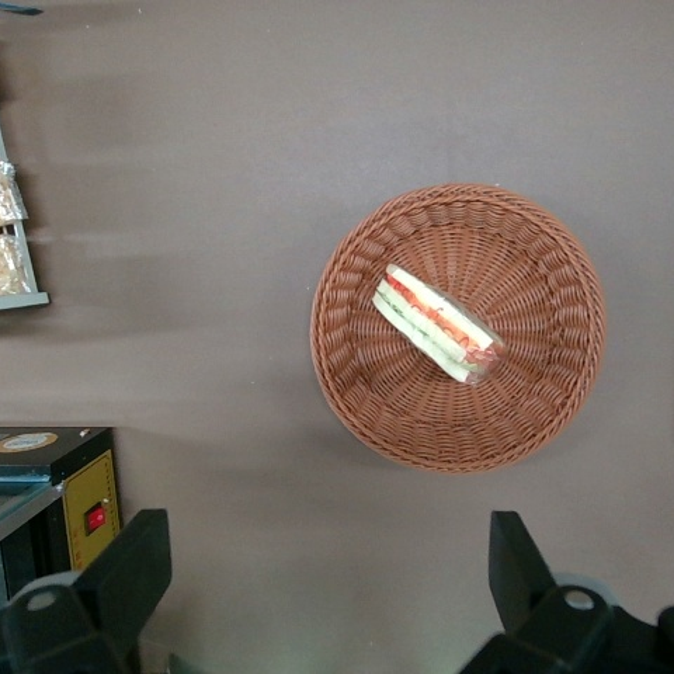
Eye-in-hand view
Query: If the camera pans steadily, which direction, left or right, keeps the triangular white-bread sandwich in view the longest?
Result: Right
Query: Which direction, right or left, do you sweep the triangular white-bread sandwich to get it farther from the gripper, as the camera sees it?
Result: Right
